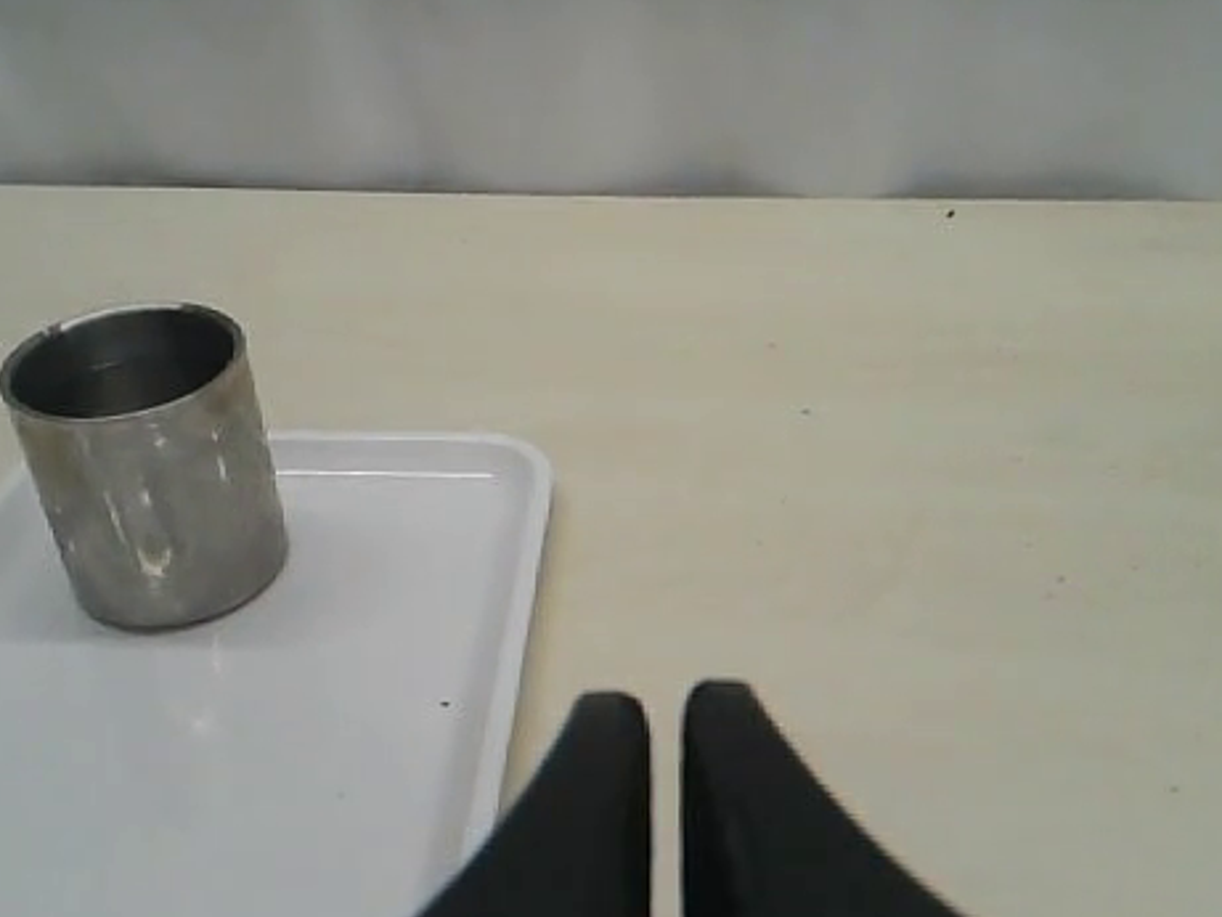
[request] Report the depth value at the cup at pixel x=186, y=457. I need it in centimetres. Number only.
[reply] 37.7
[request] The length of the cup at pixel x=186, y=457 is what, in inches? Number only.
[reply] 4.0
